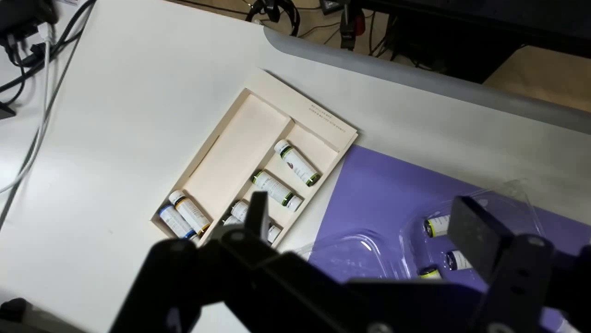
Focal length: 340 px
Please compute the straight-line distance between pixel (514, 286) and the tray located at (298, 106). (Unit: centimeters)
42.7 cm
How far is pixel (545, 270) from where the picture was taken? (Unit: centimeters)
9.4 cm
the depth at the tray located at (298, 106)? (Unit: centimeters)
49.2 cm
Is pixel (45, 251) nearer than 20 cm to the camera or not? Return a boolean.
false
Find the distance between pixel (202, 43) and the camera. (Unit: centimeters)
55.9 cm
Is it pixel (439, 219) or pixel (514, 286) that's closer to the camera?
pixel (514, 286)
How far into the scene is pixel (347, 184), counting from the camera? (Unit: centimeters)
49.4 cm
